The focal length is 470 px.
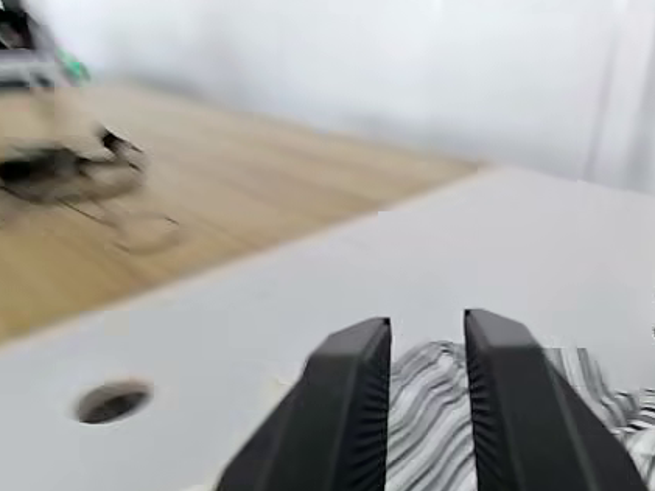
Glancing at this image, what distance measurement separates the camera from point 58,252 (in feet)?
1.947

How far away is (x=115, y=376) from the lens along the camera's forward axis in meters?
0.399

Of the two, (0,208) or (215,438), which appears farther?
(0,208)

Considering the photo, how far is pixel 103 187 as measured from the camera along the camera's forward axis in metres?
0.797

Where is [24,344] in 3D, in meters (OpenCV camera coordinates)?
(-0.259, 0.088, 0.440)

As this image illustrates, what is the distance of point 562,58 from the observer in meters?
0.876

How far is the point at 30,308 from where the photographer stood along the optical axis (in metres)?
0.497

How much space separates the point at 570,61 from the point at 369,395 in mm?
980

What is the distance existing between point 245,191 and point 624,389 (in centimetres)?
60.4

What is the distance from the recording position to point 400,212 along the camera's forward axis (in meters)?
0.667

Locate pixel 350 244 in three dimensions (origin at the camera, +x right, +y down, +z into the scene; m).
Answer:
(0.029, -0.001, 0.583)

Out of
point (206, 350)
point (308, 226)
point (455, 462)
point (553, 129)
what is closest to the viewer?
point (455, 462)

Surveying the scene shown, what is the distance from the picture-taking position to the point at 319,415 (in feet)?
0.206

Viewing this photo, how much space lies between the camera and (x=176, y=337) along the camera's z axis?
441 mm

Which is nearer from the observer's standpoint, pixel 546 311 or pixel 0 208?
pixel 546 311

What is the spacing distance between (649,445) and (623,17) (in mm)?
795

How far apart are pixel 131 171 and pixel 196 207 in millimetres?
221

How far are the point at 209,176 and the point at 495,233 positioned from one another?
502mm

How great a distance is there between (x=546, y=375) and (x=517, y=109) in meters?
0.999

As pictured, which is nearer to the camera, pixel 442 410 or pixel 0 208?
pixel 442 410

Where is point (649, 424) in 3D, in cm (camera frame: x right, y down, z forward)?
(21.9, 12.1, 28.3)

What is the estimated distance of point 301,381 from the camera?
0.070 m

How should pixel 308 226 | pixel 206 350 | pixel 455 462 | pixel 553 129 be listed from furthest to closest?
1. pixel 553 129
2. pixel 308 226
3. pixel 206 350
4. pixel 455 462
